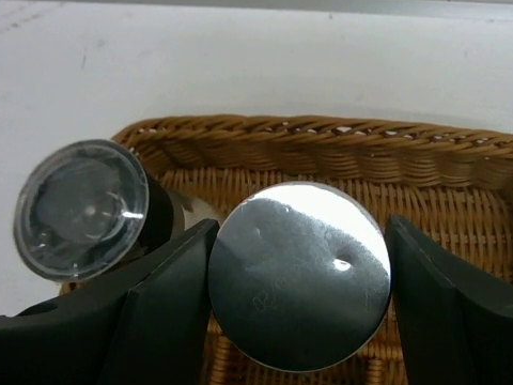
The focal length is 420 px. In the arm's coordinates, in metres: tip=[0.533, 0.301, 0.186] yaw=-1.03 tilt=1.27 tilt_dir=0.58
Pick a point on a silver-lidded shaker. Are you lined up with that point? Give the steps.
Silver-lidded shaker: pixel (299, 281)
Going straight down, the gripper lands at: (303, 227)
Offset right in the image ≈ 0.003 m
Offset up in the image ≈ -0.022 m
Image right, in the arm's axes = (cos(yaw), sin(yaw)) = (cos(-1.03), sin(-1.03)) = (0.515, -0.857)
Image up, in the arm's axes = (-sin(yaw), cos(yaw)) = (0.857, 0.515)
Move = offset right × image right + offset up × image up = 0.003 × (0.515, -0.857) + (-0.022) × (0.857, 0.515) = (-0.017, -0.014) m
New position = tip + move = (0.533, 0.301) + (-0.017, -0.014) = (0.516, 0.287) m
Length of the move = √((-0.017)² + (-0.014)²) = 0.022 m
Lined up (within 0.02 m)? 0.022 ≥ 0.02, so no
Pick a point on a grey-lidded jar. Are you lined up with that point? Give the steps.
Grey-lidded jar: pixel (80, 209)
Going straight down, the gripper lands at: (303, 227)
Offset right in the image ≈ -0.097 m
Offset up in the image ≈ 0.016 m
Image right, in the arm's axes = (cos(yaw), sin(yaw)) = (cos(-1.03), sin(-1.03)) = (0.515, -0.857)
Image up, in the arm's axes = (-sin(yaw), cos(yaw)) = (0.857, 0.515)
Move = offset right × image right + offset up × image up = -0.097 × (0.515, -0.857) + 0.016 × (0.857, 0.515) = (-0.036, 0.091) m
New position = tip + move = (0.533, 0.301) + (-0.036, 0.091) = (0.497, 0.392) m
Length of the move = √((-0.036)² + 0.091²) = 0.098 m
Lined up (within 0.02 m)? 0.098 ≥ 0.02, so no
